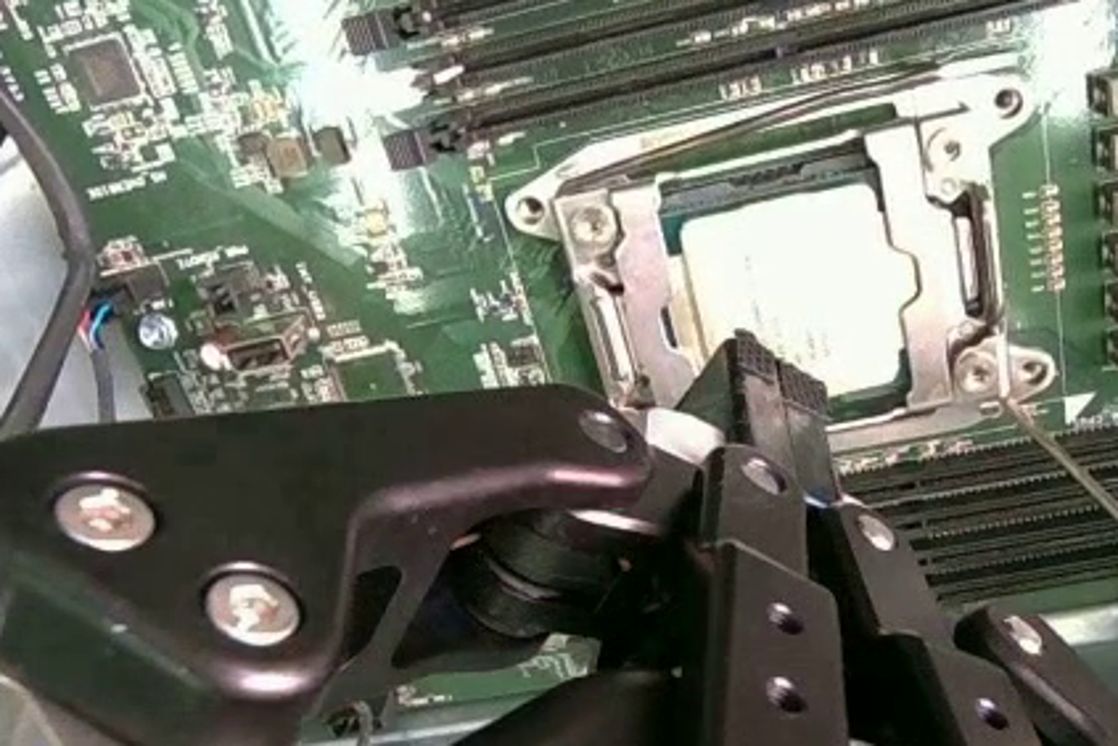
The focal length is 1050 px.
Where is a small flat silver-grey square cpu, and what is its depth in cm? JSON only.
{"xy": [794, 268], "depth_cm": 20.4}
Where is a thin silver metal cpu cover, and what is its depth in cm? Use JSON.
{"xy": [633, 305], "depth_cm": 21.0}
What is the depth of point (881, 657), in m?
0.11
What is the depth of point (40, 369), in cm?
19.2
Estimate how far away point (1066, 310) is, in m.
0.21
